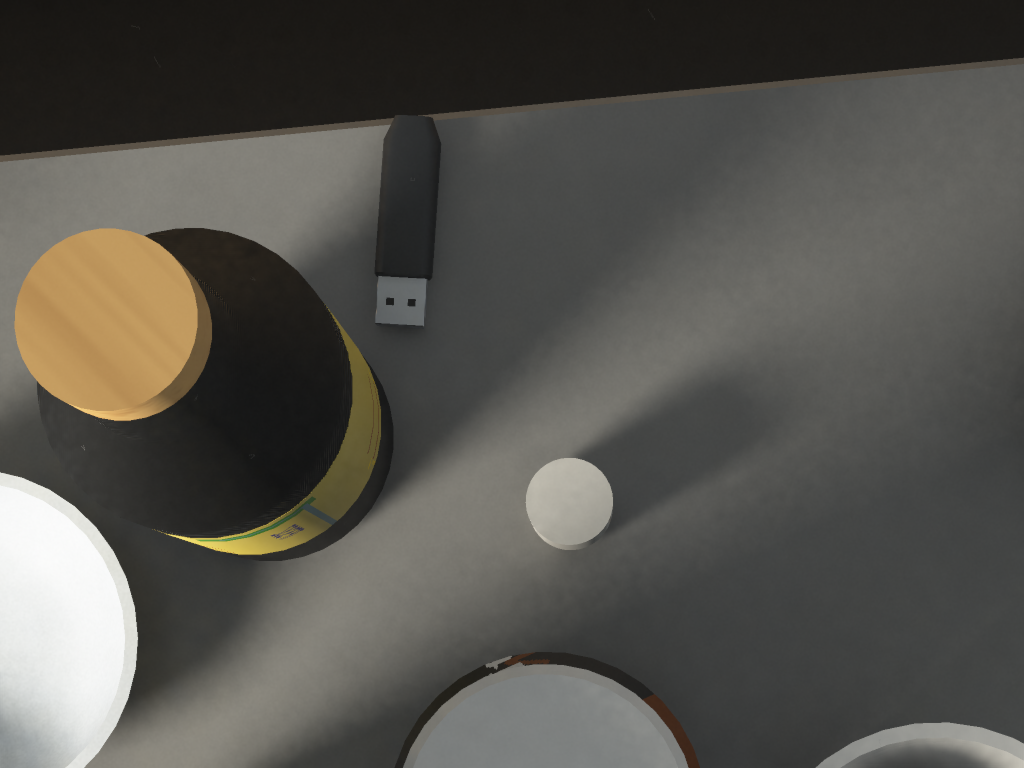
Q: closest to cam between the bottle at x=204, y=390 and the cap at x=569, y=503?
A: The bottle.
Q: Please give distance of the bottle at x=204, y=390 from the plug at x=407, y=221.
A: 20.4 centimeters.
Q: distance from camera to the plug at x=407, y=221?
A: 68.4 centimeters.
